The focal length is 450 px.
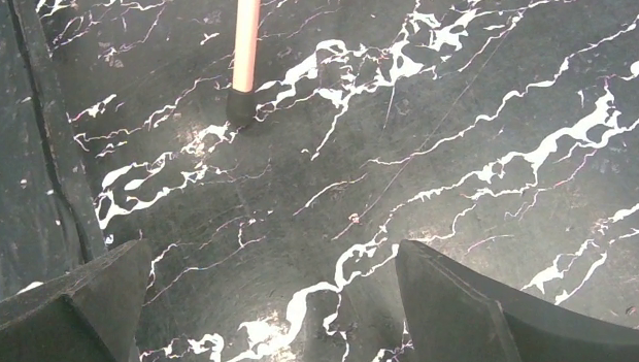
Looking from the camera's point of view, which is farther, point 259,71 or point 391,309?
point 259,71

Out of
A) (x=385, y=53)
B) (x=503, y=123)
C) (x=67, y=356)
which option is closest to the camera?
(x=67, y=356)

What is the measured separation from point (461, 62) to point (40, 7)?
368 mm

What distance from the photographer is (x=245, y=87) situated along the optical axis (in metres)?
0.29

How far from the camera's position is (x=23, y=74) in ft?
1.22

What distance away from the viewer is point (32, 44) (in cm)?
38.1

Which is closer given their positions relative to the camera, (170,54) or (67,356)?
(67,356)

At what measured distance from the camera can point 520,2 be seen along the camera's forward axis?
0.31 meters

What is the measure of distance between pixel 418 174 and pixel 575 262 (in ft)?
0.31

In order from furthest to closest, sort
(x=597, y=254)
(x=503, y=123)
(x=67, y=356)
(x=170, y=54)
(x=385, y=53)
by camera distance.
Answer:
(x=170, y=54), (x=385, y=53), (x=503, y=123), (x=597, y=254), (x=67, y=356)

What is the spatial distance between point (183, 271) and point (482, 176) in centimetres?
19.6

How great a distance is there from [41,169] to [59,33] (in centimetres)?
12.8

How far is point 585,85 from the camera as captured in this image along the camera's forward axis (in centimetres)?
28.2

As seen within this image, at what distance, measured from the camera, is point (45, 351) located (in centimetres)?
7.7

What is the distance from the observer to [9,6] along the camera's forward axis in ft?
1.31

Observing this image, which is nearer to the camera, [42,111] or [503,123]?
[503,123]

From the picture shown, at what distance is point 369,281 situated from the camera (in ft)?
0.87

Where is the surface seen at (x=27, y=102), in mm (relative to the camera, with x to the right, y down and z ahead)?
(-250, -67, 360)

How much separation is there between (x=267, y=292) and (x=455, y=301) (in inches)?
7.35

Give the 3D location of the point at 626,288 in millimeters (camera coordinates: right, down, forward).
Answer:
(159, 56, 245)

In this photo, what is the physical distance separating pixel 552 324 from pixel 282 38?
0.956 ft

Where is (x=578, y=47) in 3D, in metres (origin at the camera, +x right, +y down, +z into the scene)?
(0.158, -0.082, 0.291)

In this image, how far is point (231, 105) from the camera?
11.98 inches
